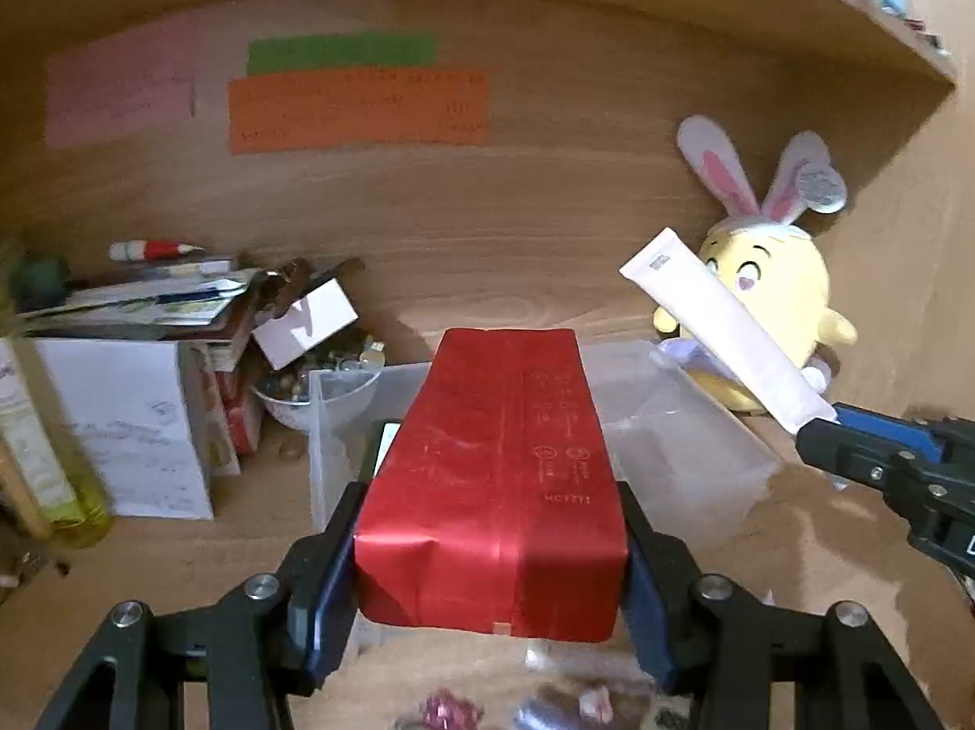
**Question:** Would you be wrong to say the yellow bunny-eared chick plush is in neither the centre nor the right of the picture?
A. yes
B. no
**Answer:** A

**Question:** If the arm must approach the red packet at x=491, y=524 from the side without crossing over the yellow bunny-eared chick plush in the image, should it come from the left or right?
A. left
B. right
**Answer:** A

**Question:** Judging sizes from this photo as if everything were the same distance away, would you underestimate or overestimate the size of the yellow bunny-eared chick plush relative to the red packet at x=491, y=524?
A. overestimate
B. underestimate
**Answer:** B

**Question:** Moving straight from the camera at a steady speed, which of the red packet at x=491, y=524 or the yellow bunny-eared chick plush would be reached later?
A. the yellow bunny-eared chick plush
B. the red packet
**Answer:** A

**Question:** If the robot must leave behind whichever item appears nearer the bottom of the photo, which of the red packet at x=491, y=524 or the yellow bunny-eared chick plush does it take?
A. the red packet
B. the yellow bunny-eared chick plush
**Answer:** B

